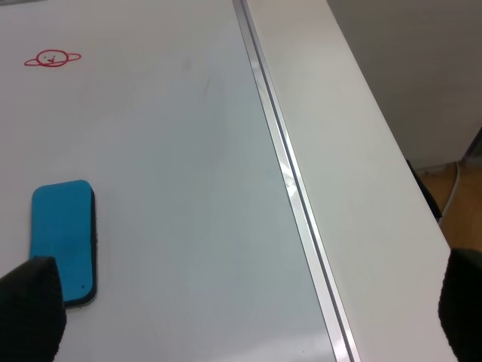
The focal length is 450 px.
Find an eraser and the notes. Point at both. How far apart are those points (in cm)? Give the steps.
Eraser: pixel (65, 240), depth ~ 39.9 cm
Notes: pixel (52, 58), depth ~ 58.1 cm
Offset in the image plane ~ 22.5 cm
Depth offset = 58.1 - 39.9 = 18.2 cm
Straight-line distance = sqrt(offset in the image plane**2 + depth offset**2) = sqrt(22.5**2 + 18.2**2) = 28.9 cm
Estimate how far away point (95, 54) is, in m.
0.58
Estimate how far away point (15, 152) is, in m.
0.48
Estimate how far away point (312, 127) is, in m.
0.49
